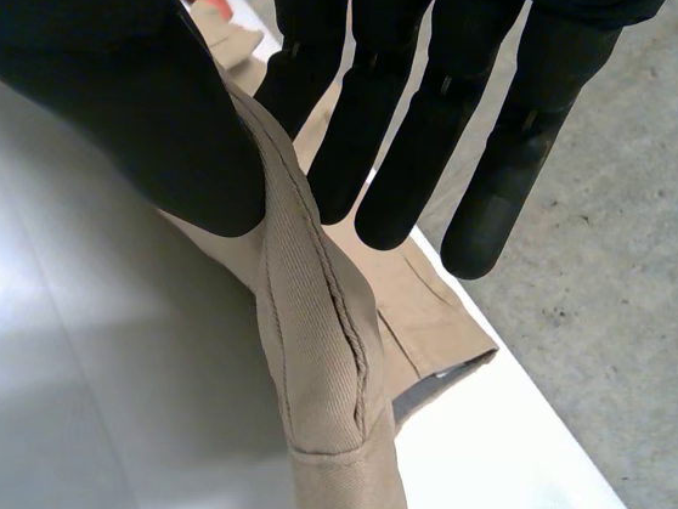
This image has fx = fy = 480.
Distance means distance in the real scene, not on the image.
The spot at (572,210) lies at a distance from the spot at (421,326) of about 11.4 inches.
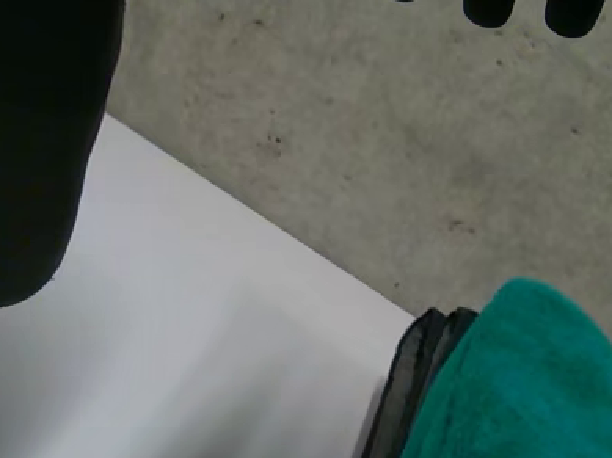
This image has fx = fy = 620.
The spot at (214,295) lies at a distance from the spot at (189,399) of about 4.9 inches.
